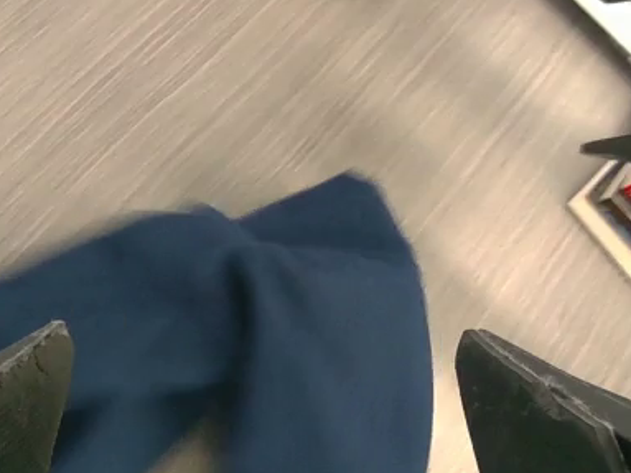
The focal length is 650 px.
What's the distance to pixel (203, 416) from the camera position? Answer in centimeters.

43.8 centimeters.

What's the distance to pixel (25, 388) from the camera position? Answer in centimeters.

11.8 centimeters.

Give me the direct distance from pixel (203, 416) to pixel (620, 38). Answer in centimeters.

49.9 centimeters.

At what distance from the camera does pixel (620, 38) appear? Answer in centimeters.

60.8 centimeters.

